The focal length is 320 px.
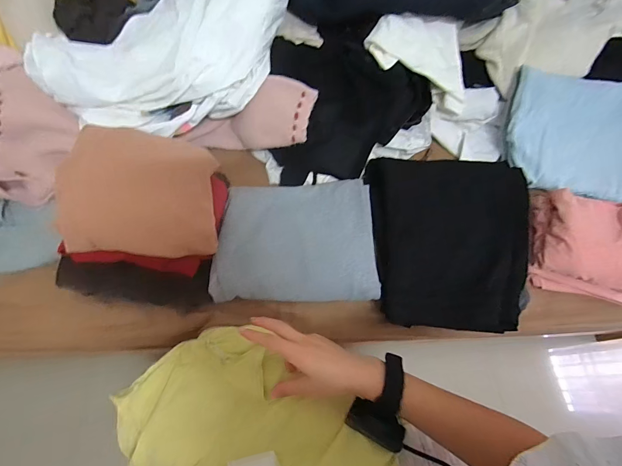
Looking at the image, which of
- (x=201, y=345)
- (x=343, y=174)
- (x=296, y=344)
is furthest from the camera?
(x=343, y=174)

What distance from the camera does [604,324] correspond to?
98.7 cm

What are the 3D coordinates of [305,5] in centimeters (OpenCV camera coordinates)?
(-1.3, -46.1, 67.4)

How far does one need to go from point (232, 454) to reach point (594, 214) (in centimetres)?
67.9

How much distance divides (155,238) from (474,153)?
62.7 cm

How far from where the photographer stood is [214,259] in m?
0.51

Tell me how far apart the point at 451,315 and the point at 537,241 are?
0.22 m

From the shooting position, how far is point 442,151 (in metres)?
0.70

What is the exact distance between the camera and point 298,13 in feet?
2.27

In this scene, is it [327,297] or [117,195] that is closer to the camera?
[117,195]

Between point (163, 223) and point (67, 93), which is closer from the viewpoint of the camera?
point (163, 223)

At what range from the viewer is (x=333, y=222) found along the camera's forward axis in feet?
1.77

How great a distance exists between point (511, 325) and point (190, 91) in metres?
0.66

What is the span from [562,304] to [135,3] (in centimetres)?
150.1

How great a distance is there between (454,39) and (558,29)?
233mm

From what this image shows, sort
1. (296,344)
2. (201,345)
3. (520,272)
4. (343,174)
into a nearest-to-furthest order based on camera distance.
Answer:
(296,344)
(201,345)
(520,272)
(343,174)

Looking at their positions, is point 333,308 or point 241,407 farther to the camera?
point 333,308

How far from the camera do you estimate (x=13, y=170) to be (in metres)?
0.58

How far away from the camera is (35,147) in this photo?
592 millimetres

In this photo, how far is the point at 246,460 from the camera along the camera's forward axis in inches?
15.98

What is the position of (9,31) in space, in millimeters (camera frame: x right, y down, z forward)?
(-591, -393, 618)

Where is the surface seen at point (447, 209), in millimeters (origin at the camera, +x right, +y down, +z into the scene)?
(224, -38, 548)

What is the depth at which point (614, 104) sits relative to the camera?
65.2 cm
